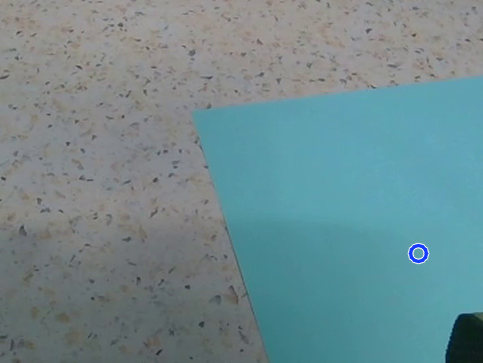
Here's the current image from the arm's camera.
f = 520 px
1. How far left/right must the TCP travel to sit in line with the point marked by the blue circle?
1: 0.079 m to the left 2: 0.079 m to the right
2
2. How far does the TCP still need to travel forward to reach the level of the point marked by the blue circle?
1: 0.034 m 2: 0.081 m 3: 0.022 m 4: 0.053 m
2
